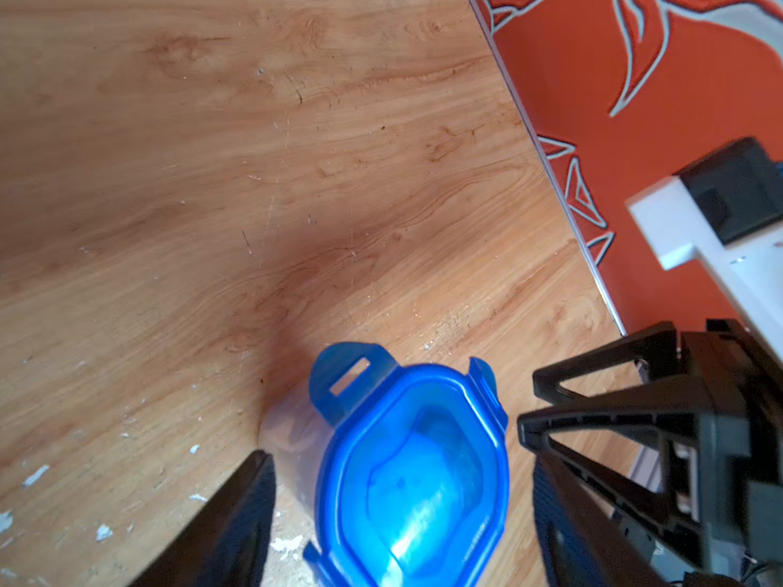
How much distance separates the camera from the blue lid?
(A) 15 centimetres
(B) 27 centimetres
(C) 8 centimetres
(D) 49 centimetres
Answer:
A
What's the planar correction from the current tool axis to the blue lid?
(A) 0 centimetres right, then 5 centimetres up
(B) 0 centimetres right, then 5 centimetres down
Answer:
B
